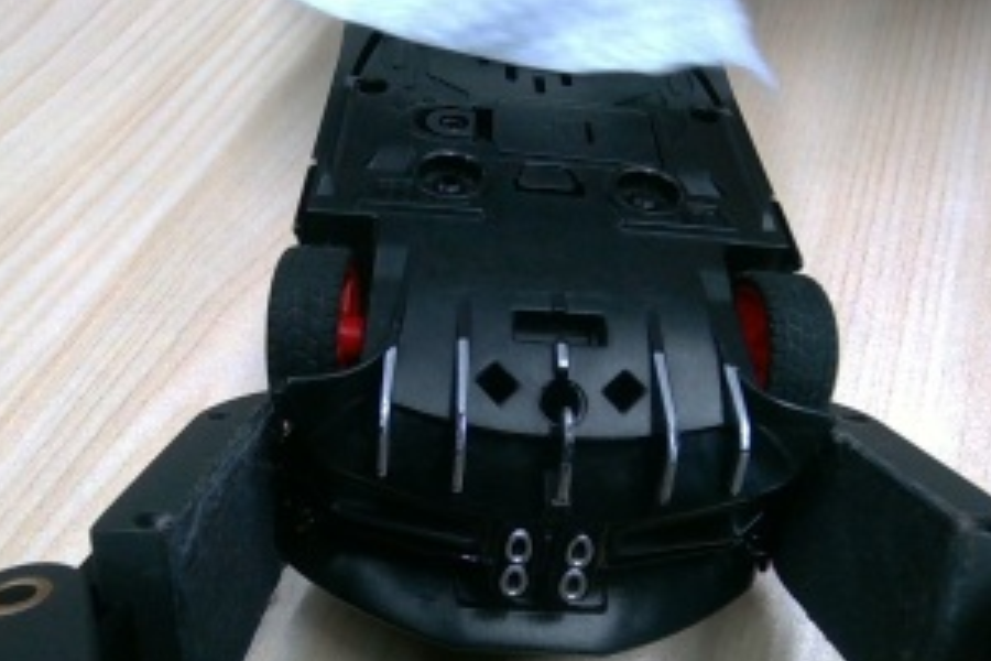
**From the camera's point of view, is the black toy car at (553, 332) or the white textured wipe farther away?
A. the white textured wipe B. the black toy car**
A

**Estimate the black toy car at (553, 332)'s real width, not how big it looks in the image.
A. 6.5 cm B. 3.2 cm**
A

